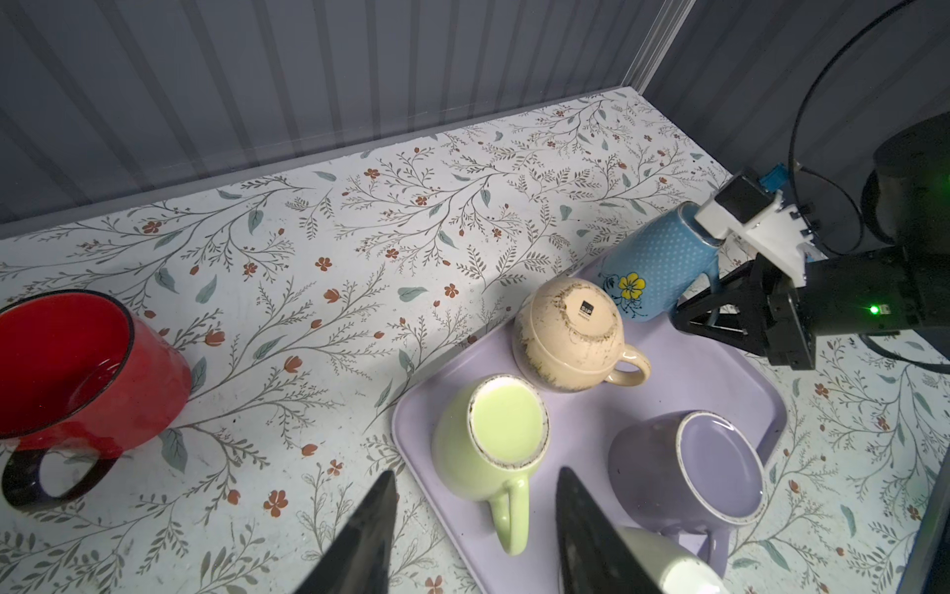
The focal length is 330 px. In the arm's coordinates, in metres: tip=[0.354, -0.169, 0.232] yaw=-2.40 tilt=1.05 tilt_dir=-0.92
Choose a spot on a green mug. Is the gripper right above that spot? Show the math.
Green mug: pixel (489, 442)
Spot straight below the gripper: (429, 518)
Offset right in the picture ≈ 0.029 m
Offset up in the picture ≈ 0.035 m
Picture right, in the arm's axes = (cos(yaw), sin(yaw)) = (cos(-2.40), sin(-2.40)) = (-0.737, -0.675)
Picture up, in the arm's axes = (-sin(yaw), cos(yaw)) = (0.675, -0.737)
Move = offset right × picture right + offset up × picture up = 0.029 × (-0.737, -0.675) + 0.035 × (0.675, -0.737) = (0.002, -0.045) m
Target = tip + move = (0.354, -0.169) + (0.002, -0.045) = (0.356, -0.214) m
Length of the move = √(0.002² + (-0.045)²) = 0.045 m
Lined up (within 0.02 m)? 0.045 ≥ 0.02, so no
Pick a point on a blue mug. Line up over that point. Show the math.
Blue mug: pixel (658, 263)
Spot straight below the gripper: (429, 518)
Offset right in the picture ≈ 0.198 m
Offset up in the picture ≈ 0.188 m
Picture right, in the arm's axes = (cos(yaw), sin(yaw)) = (cos(-2.40), sin(-2.40)) = (-0.737, -0.675)
Picture up, in the arm's axes = (-sin(yaw), cos(yaw)) = (0.675, -0.737)
Move = offset right × picture right + offset up × picture up = 0.198 × (-0.737, -0.675) + 0.188 × (0.675, -0.737) = (-0.019, -0.272) m
Target = tip + move = (0.354, -0.169) + (-0.019, -0.272) = (0.335, -0.441) m
Length of the move = √((-0.019)² + (-0.272)²) = 0.273 m
Lined up already (within 0.02 m)? 0.273 ≥ 0.02, so no
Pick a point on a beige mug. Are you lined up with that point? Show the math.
Beige mug: pixel (565, 329)
Spot straight below the gripper: (429, 518)
Offset right in the picture ≈ 0.101 m
Offset up in the picture ≈ 0.122 m
Picture right, in the arm's axes = (cos(yaw), sin(yaw)) = (cos(-2.40), sin(-2.40)) = (-0.737, -0.675)
Picture up, in the arm's axes = (-sin(yaw), cos(yaw)) = (0.675, -0.737)
Move = offset right × picture right + offset up × picture up = 0.101 × (-0.737, -0.675) + 0.122 × (0.675, -0.737) = (0.008, -0.158) m
Target = tip + move = (0.354, -0.169) + (0.008, -0.158) = (0.362, -0.327) m
Length of the move = √(0.008² + (-0.158)²) = 0.158 m
Lined up (within 0.02 m)? 0.158 ≥ 0.02, so no
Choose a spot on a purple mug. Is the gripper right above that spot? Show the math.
Purple mug: pixel (689, 473)
Spot straight below the gripper: (429, 518)
Offset right in the picture ≈ 0.183 m
Offset up in the picture ≈ 0.022 m
Picture right, in the arm's axes = (cos(yaw), sin(yaw)) = (cos(-2.40), sin(-2.40)) = (-0.737, -0.675)
Picture up, in the arm's axes = (-sin(yaw), cos(yaw)) = (0.675, -0.737)
Move = offset right × picture right + offset up × picture up = 0.183 × (-0.737, -0.675) + 0.022 × (0.675, -0.737) = (-0.120, -0.140) m
Target = tip + move = (0.354, -0.169) + (-0.120, -0.140) = (0.234, -0.309) m
Length of the move = √((-0.120)² + (-0.140)²) = 0.184 m
Lined up (within 0.02 m)? 0.184 ≥ 0.02, so no
